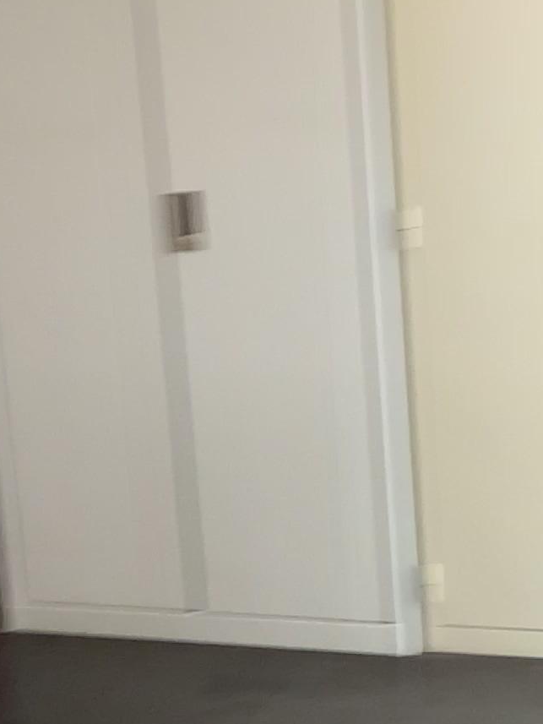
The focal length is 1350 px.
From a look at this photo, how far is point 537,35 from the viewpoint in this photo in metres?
2.69

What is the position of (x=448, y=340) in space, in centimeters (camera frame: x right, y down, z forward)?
(38, -5, 290)

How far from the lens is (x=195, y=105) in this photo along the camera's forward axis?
9.46 feet

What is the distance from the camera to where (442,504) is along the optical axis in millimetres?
2994

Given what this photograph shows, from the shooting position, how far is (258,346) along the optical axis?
298cm

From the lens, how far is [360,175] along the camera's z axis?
2820 mm

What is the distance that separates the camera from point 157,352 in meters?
3.05

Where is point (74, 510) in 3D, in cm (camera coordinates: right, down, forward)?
(-46, 35, 321)

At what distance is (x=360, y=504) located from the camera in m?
3.01

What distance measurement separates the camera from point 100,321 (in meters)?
3.08

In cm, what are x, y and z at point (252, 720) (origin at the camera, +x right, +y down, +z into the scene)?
(-4, 73, 281)

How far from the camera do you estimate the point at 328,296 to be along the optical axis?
2912 millimetres
